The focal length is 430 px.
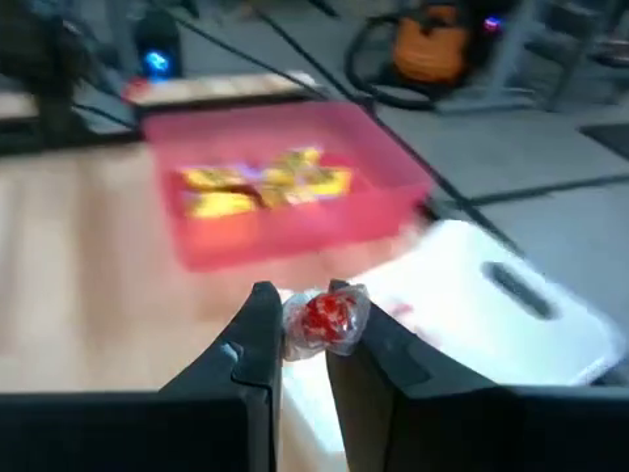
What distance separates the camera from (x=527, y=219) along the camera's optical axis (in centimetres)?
201.3

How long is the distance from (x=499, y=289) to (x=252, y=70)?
273.7cm

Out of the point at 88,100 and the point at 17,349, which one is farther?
the point at 88,100

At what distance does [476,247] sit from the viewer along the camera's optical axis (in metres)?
0.35

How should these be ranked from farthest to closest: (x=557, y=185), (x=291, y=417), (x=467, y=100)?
1. (x=467, y=100)
2. (x=557, y=185)
3. (x=291, y=417)

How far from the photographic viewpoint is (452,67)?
2.80 m

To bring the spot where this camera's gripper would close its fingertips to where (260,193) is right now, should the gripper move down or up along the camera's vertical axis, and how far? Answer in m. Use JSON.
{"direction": "up", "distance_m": 0.063}

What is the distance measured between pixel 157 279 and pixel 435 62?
110.28 inches

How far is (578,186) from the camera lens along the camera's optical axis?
2296 mm

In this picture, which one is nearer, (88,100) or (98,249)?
(98,249)

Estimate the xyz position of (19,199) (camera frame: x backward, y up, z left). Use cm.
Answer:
(-41.3, 3.8, 30.8)

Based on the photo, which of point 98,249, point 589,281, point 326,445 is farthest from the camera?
point 589,281

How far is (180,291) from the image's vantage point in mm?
359

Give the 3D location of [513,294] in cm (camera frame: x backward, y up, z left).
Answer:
(-34.4, -4.5, -15.1)

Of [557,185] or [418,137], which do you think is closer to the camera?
[557,185]

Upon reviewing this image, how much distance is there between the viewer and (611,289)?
1740 millimetres

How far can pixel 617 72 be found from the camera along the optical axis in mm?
3273

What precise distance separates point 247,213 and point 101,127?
0.28 meters

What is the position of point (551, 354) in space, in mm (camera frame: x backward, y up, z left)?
(-314, -83, -164)

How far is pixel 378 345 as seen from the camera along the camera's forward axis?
0.247 ft

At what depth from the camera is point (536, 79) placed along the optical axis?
3.12 metres

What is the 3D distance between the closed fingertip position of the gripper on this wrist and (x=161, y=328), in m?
0.26

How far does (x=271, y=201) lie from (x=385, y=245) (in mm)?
124

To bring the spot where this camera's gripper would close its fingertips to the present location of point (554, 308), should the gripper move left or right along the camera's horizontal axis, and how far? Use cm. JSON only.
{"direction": "right", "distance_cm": 16.8}

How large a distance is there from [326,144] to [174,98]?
0.835ft

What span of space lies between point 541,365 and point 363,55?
3225mm

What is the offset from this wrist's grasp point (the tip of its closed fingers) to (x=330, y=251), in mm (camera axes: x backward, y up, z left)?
(-314, 3, -16)
